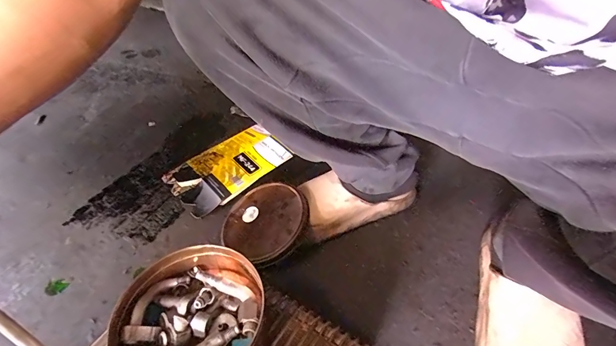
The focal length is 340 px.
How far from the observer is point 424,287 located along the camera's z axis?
0.493 metres

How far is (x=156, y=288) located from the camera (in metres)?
0.377

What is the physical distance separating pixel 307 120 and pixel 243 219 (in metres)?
0.247

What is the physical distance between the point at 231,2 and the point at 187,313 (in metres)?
0.303

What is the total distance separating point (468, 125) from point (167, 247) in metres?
0.485

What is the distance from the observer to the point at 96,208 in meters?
0.630

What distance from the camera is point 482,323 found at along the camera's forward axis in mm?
429

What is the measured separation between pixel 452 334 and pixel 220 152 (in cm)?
52.2

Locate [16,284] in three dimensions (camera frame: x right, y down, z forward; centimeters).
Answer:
(-44.2, 17.0, 51.1)

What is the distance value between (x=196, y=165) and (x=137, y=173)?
0.432 ft

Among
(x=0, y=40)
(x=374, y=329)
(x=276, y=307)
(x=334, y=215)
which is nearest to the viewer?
(x=0, y=40)

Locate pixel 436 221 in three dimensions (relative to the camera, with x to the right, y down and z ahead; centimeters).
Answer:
(21.6, 8.2, 56.8)

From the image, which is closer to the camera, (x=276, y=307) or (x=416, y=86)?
(x=416, y=86)

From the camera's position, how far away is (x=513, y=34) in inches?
8.03

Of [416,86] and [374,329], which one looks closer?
[416,86]

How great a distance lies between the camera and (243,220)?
1.854ft

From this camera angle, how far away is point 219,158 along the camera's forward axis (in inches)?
27.14

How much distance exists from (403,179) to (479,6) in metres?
0.330

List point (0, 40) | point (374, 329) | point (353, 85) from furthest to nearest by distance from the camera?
point (374, 329) > point (353, 85) > point (0, 40)

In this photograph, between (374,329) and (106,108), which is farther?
(106,108)

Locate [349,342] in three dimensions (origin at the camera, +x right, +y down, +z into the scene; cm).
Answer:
(4.5, 18.4, 36.4)

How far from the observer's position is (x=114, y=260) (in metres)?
0.537

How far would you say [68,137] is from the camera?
775 mm
